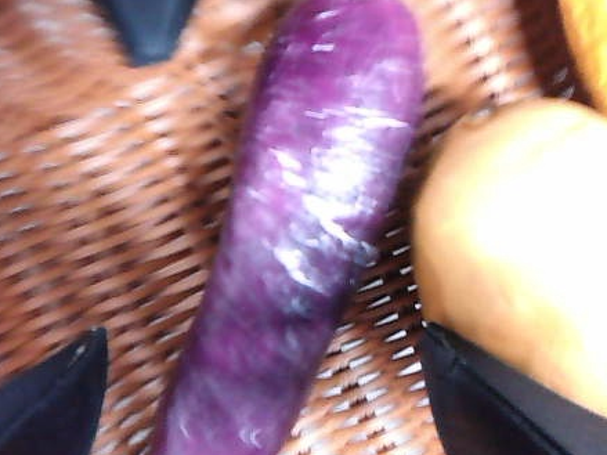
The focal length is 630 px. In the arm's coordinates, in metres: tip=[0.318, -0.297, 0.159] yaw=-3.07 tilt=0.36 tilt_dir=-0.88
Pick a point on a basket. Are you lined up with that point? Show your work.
Basket: at (24, 187)
Going straight down, the gripper lands at: (266, 346)
Offset right in the picture: about -0.070 m
Offset up in the picture: about 0.034 m
Picture right, in the arm's axes = (cos(yaw), sin(yaw)) = (cos(-3.07), sin(-3.07)) = (-0.997, -0.072)
Picture up, in the arm's axes = (-sin(yaw), cos(yaw)) = (0.072, -0.997)
Move = offset right * picture right + offset up * picture up = -0.070 * (-0.997, -0.072) + 0.034 * (0.072, -0.997) = (0.072, -0.029) m
New position = tip + move = (0.318, -0.297) + (0.072, -0.029) = (0.390, -0.326) m
Length of the move = sqrt(0.072^2 + (-0.029)^2) = 0.078 m
Lined up (within 0.02 m)? 0.078 >= 0.02, so no
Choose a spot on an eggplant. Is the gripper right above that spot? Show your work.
Eggplant: at (333, 111)
Going straight down, the gripper lands at: (266, 346)
Offset right in the picture: about 0.016 m
Offset up in the picture: about 0.048 m
Picture right, in the arm's axes = (cos(yaw), sin(yaw)) = (cos(-3.07), sin(-3.07)) = (-0.997, -0.072)
Picture up, in the arm's axes = (-sin(yaw), cos(yaw)) = (0.072, -0.997)
Move = offset right * picture right + offset up * picture up = 0.016 * (-0.997, -0.072) + 0.048 * (0.072, -0.997) = (-0.012, -0.049) m
New position = tip + move = (0.318, -0.297) + (-0.012, -0.049) = (0.306, -0.346) m
Length of the move = sqrt((-0.012)^2 + (-0.049)^2) = 0.050 m
Lined up (within 0.02 m)? 0.050 >= 0.02, so no
